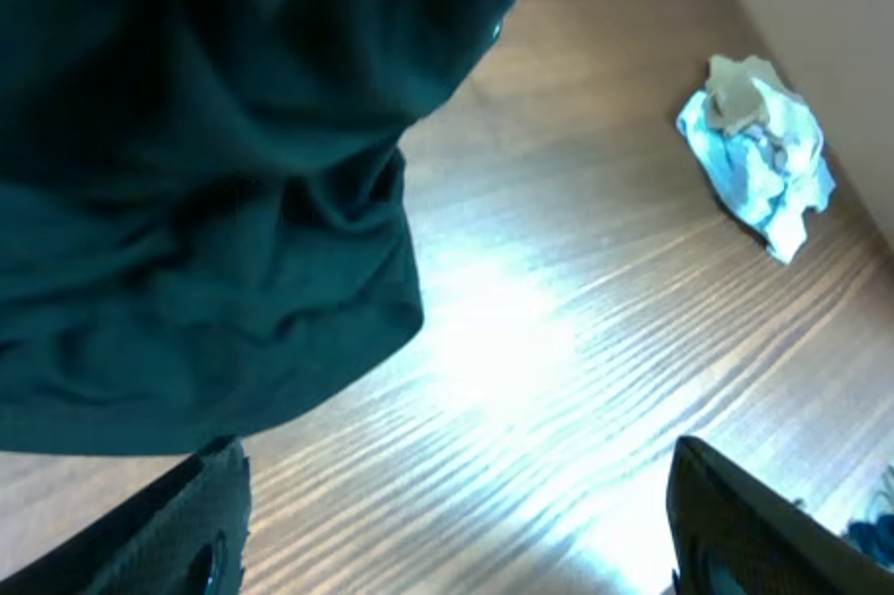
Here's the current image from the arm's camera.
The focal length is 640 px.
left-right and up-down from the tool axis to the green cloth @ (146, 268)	17.1 centimeters left; 9.0 centimeters down
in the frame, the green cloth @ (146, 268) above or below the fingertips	above
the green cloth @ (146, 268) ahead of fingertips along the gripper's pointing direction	22.9 centimeters
